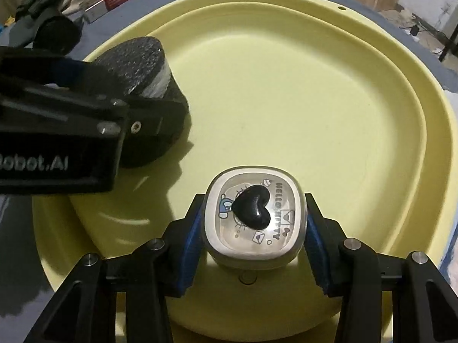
How far should the jaws open to grab the small rounded-square container (inches)? Leave out the unit. 1.7
distance from camera to the small rounded-square container (inches)? Leave out the unit. 3.6
